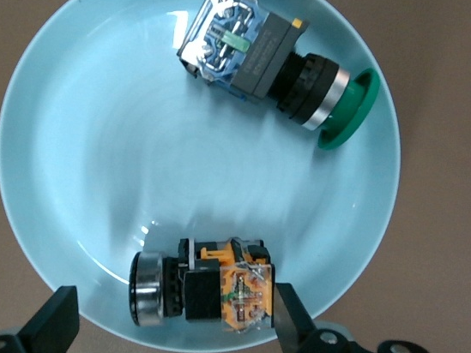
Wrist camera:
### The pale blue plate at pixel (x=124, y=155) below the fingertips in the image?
no

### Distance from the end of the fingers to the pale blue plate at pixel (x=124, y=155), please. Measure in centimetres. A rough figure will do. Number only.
7

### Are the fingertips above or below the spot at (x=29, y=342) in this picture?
above

